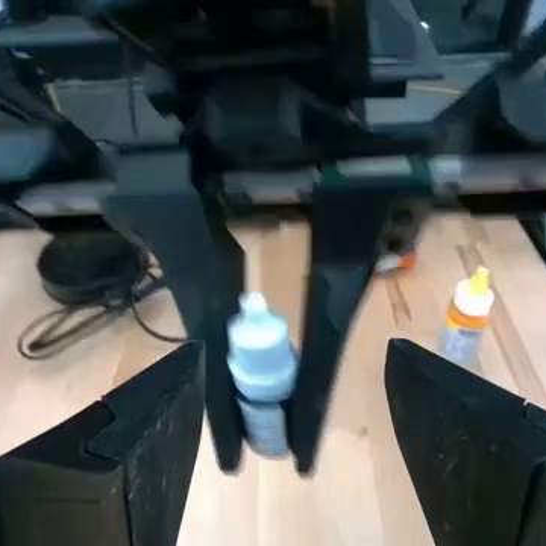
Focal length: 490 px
What is the distance between the camera and the held bottle seen at (260, 372)? Roughly is fine. Tell me briefly.
Around 5 inches.
